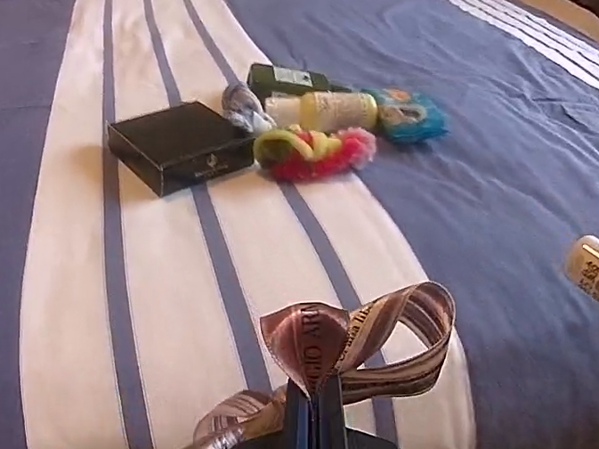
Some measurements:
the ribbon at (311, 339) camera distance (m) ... 0.121
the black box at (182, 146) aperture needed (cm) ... 7.8
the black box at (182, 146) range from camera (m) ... 0.320
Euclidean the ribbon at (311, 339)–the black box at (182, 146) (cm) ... 23.1
